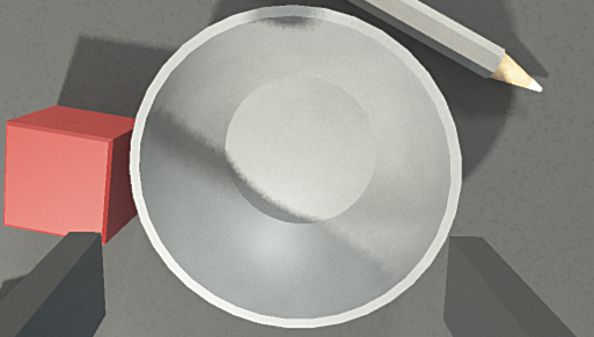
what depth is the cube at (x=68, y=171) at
201 mm

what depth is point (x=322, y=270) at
221 mm

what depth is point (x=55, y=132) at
198 mm

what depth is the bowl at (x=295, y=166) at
227 mm

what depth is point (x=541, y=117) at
218 mm

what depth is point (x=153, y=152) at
204 mm

